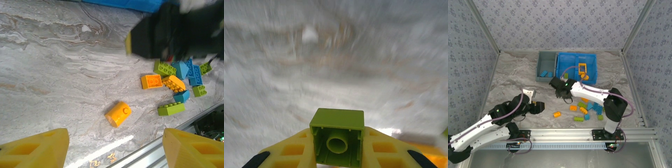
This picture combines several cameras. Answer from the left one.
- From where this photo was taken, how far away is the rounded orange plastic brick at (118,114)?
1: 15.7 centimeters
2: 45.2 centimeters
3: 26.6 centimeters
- 3
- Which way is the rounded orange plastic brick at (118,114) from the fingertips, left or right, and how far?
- Right by 0.7 centimeters.
